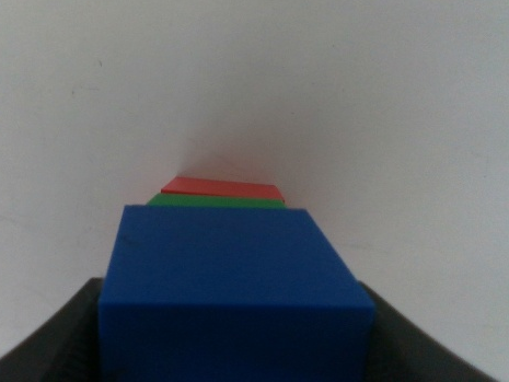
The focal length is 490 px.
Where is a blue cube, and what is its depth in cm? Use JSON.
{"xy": [234, 303], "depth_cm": 9.4}
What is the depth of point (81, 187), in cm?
24.5
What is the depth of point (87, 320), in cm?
9.9
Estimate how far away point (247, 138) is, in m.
0.24
